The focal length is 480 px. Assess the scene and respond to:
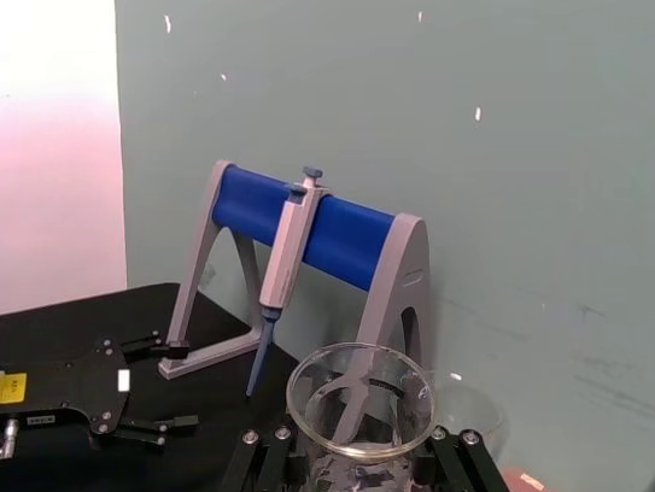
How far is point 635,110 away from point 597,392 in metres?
0.224

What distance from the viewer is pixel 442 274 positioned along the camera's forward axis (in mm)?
480

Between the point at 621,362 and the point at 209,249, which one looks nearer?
the point at 621,362

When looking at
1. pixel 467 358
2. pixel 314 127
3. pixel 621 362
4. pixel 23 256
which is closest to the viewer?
pixel 621 362

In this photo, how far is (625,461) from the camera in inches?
14.80

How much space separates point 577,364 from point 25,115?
100.6 cm

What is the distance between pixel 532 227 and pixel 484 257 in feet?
0.179

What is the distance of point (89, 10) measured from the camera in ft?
3.032

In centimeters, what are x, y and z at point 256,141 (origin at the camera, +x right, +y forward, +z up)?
(-10.1, 67.6, 14.8)

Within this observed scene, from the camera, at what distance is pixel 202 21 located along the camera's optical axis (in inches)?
28.96

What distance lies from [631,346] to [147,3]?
35.66 inches

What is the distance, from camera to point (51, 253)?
1.013m

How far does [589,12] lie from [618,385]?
0.948 feet

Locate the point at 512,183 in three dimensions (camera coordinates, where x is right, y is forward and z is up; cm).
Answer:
(16.1, 41.1, 5.4)

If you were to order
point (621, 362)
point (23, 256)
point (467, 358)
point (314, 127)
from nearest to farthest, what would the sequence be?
point (621, 362), point (467, 358), point (314, 127), point (23, 256)

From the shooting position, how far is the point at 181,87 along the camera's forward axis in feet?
2.652

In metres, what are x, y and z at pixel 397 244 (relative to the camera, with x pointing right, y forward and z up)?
(0.057, 0.386, 0.001)

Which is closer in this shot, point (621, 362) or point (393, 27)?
point (621, 362)

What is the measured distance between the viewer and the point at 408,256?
1.275 ft

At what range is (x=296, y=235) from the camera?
44.4 cm

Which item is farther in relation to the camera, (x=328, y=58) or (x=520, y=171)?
(x=328, y=58)

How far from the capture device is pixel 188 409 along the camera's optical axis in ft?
1.797

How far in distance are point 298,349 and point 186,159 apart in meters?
0.396
